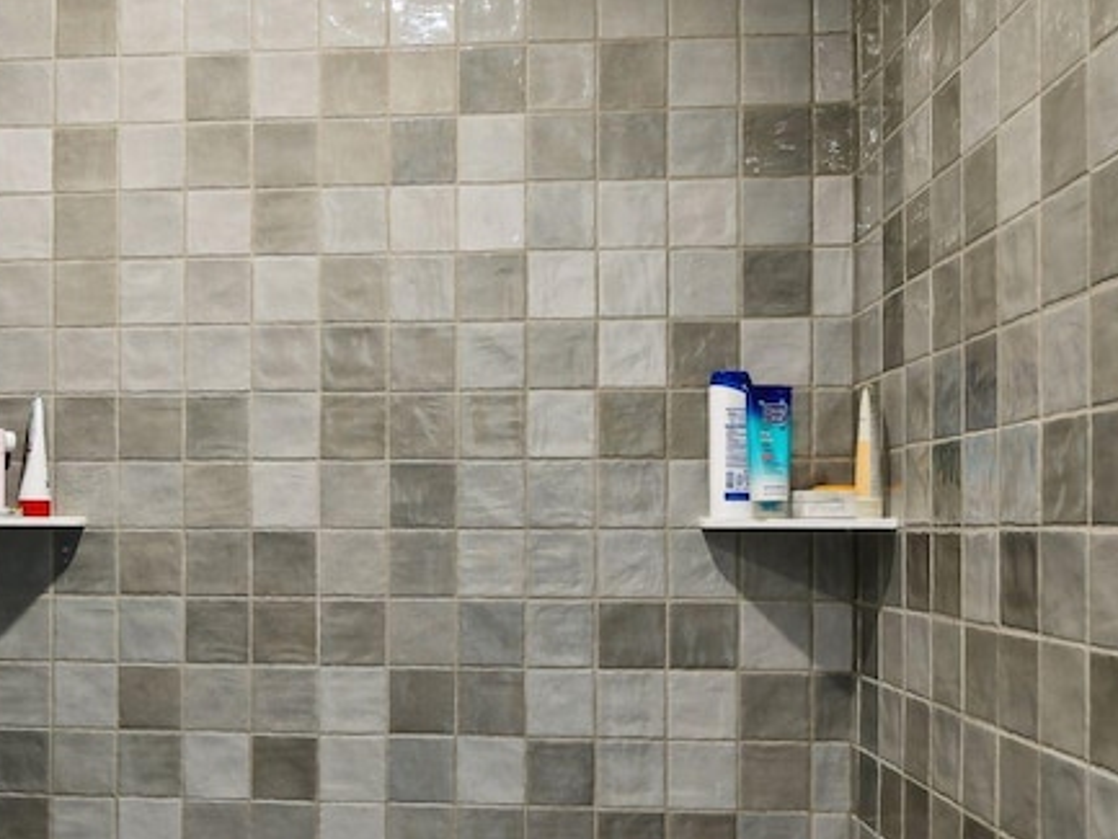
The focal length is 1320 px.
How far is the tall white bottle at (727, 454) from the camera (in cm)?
177.4
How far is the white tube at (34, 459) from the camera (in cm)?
189.5
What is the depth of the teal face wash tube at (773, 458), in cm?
177.7
